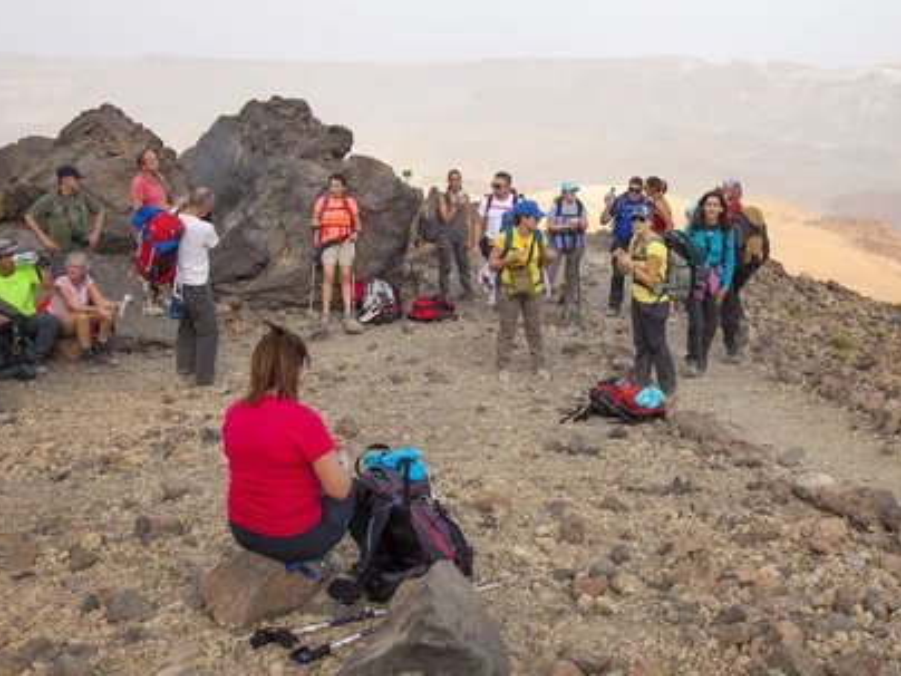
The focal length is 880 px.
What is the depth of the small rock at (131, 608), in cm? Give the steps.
Endpoints: (104, 607), (152, 607)
Physical size ≈ 25.0 cm
Size in the image = 152 − 104 = 48 px
Distance = focal length × physical size / size in the image = 880 × 25.0 / 48 = 458.3 cm
